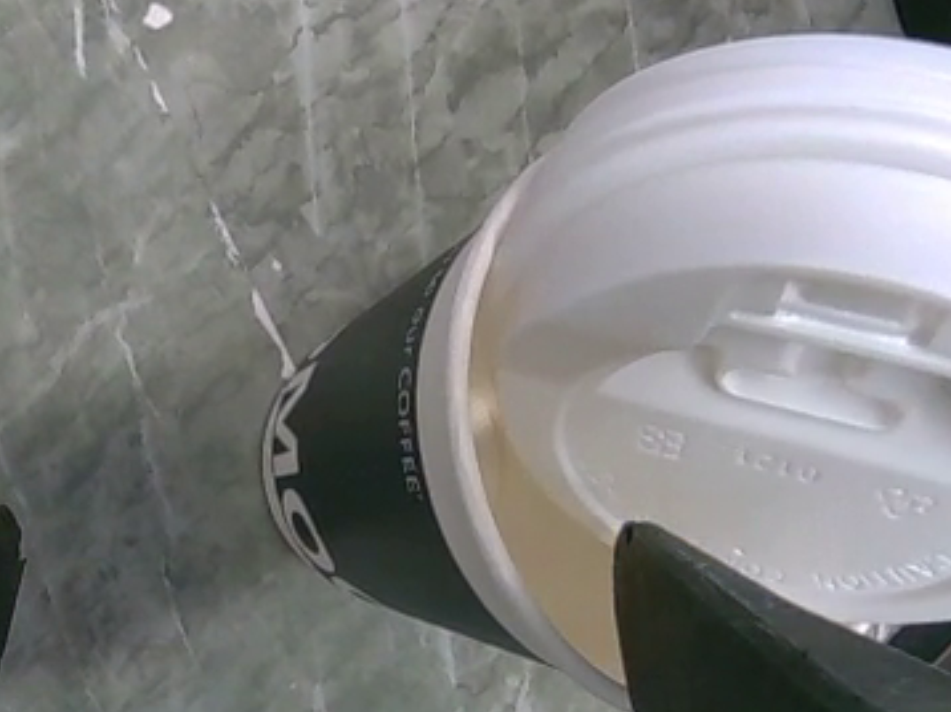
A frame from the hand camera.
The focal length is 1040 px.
the white lid at [848, 304] side-to-side offset:
right: 0.056 metres
